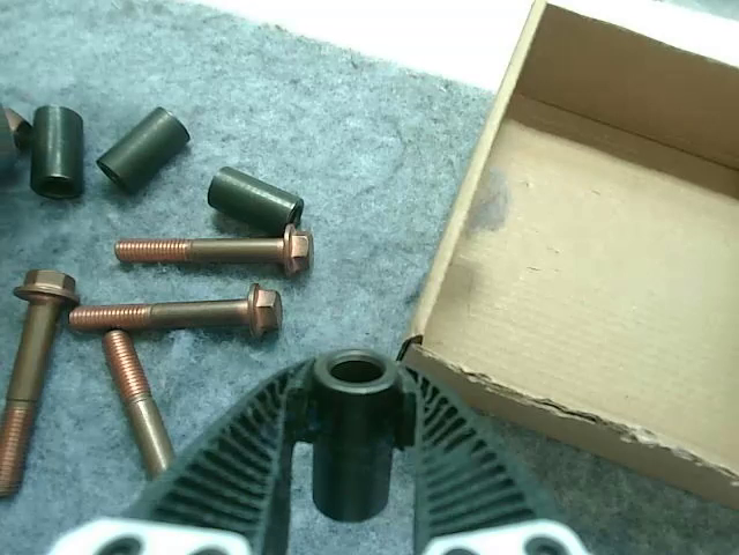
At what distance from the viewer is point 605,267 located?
0.215 meters

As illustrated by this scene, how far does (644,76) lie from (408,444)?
191 mm

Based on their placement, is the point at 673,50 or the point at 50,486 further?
the point at 673,50

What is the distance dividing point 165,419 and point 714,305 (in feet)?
0.704

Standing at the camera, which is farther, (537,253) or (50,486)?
(537,253)

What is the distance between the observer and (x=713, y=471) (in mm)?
142

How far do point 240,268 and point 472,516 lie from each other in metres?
0.147

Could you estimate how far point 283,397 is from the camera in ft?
0.355

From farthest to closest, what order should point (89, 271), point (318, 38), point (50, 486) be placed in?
point (318, 38), point (89, 271), point (50, 486)

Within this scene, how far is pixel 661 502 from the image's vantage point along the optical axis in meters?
0.182

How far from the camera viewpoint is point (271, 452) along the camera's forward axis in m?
0.093

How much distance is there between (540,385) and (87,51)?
24.6cm

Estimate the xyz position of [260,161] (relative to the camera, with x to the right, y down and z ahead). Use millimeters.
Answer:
(-53, -50, 224)

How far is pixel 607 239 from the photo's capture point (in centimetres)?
22.0

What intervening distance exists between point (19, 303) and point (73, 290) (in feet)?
0.072

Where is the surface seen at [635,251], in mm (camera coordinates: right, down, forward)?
(106, -11, 219)

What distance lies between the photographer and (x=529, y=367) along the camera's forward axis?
0.196 m

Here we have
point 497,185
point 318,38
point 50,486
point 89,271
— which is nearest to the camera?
point 50,486

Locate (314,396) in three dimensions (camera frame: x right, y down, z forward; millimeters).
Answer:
(-15, 25, 112)

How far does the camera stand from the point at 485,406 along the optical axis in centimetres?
17.7

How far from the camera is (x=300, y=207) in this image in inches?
8.10

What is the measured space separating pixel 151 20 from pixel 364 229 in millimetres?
150

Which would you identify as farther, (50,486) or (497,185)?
(497,185)
